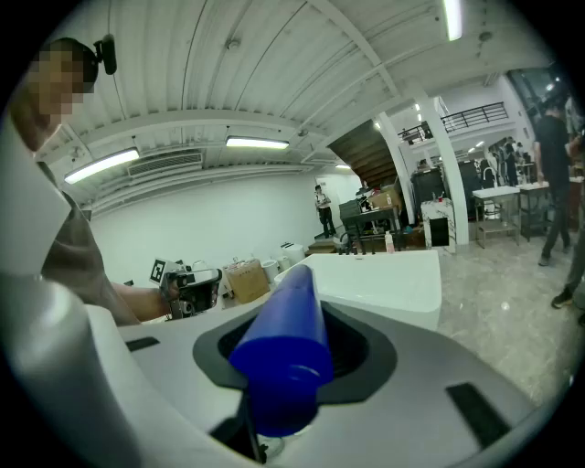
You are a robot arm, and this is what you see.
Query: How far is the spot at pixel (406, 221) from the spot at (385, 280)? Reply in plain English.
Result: It comes to 2.09 m.
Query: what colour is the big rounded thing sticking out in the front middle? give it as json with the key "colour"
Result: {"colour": "blue"}
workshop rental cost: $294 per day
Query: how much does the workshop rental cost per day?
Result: the workshop rental costs $294 per day.
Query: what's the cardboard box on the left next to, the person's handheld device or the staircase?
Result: the person's handheld device
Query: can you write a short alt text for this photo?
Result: a fisheye view of a bright workshop with a white ribbed ceiling, a person holding a device on the left and more people in the background.
